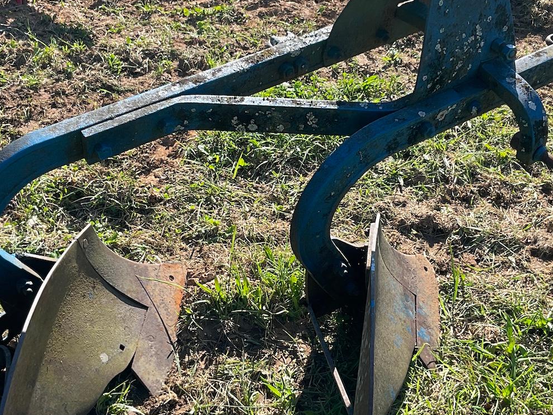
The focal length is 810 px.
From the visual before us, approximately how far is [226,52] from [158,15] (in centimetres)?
60

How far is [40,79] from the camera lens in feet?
13.5

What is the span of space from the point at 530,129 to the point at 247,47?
7.80 ft

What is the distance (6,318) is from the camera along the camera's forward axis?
2511mm

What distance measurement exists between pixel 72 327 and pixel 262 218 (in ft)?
3.47

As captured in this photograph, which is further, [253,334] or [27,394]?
[253,334]

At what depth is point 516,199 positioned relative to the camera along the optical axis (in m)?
3.45

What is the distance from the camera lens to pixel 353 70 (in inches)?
168

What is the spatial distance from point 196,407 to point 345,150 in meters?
0.95

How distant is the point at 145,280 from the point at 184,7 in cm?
246

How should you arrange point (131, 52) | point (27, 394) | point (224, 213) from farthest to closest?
point (131, 52), point (224, 213), point (27, 394)

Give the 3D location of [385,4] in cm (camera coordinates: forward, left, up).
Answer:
(258, -35, 66)

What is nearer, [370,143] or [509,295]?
[370,143]

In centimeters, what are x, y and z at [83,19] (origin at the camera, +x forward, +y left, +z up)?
(468, 112, 109)

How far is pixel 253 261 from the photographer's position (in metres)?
3.09

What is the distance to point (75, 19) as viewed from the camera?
4.66 m

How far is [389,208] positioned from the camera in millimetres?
3372

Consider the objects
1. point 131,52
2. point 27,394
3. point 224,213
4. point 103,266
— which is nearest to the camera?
point 27,394

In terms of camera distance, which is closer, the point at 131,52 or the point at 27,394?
the point at 27,394

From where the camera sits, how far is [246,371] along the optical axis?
8.93 feet

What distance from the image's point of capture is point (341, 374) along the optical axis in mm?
2687

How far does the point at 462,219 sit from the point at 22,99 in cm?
218

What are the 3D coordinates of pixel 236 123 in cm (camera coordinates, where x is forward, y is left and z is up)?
(230, 11, 24)
